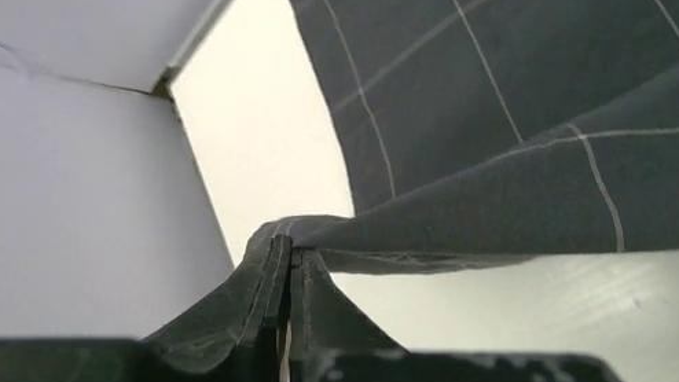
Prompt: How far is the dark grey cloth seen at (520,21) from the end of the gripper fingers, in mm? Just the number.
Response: 234

